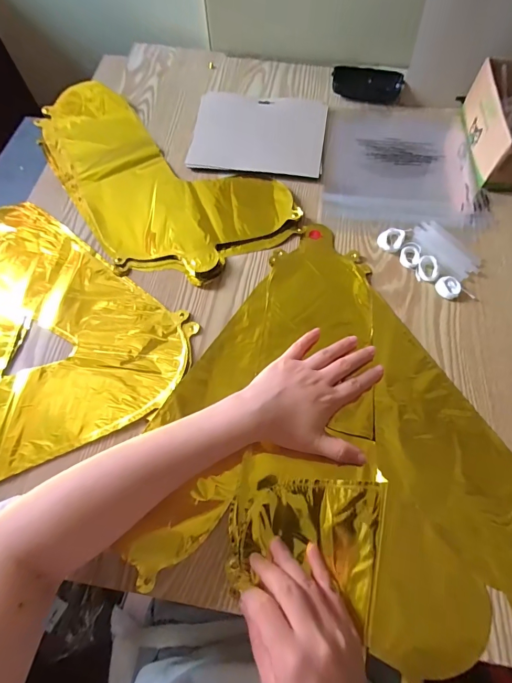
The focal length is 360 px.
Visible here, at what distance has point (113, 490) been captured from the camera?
263 mm

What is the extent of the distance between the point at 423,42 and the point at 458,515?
661 mm

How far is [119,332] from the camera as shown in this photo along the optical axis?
0.409m

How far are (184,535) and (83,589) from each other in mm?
496

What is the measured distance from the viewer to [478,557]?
0.312 meters

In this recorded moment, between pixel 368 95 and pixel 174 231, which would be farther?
pixel 368 95

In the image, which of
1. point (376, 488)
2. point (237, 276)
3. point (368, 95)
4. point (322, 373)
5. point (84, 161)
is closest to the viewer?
point (376, 488)

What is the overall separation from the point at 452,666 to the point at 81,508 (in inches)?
12.19

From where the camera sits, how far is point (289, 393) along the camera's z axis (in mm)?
343

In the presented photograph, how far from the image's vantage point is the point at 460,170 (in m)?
0.530

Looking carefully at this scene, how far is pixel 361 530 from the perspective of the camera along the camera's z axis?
31.3cm

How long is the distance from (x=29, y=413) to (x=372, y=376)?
358 mm

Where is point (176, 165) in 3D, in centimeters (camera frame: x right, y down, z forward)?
(-11.9, -26.3, 53.7)

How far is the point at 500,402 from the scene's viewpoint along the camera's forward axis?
1.212 ft

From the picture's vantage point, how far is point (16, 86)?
997mm

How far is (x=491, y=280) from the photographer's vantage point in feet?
1.434

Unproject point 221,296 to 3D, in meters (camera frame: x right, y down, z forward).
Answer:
(-0.042, -0.054, 0.436)

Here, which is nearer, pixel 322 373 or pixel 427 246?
pixel 322 373

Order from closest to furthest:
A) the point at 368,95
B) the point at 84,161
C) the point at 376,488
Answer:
the point at 376,488 → the point at 84,161 → the point at 368,95

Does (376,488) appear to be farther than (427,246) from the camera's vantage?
No

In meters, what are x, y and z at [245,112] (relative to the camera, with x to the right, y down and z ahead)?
(-0.017, -0.374, 0.588)

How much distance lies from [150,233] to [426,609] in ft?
1.616

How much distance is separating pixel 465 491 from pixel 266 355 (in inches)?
9.05
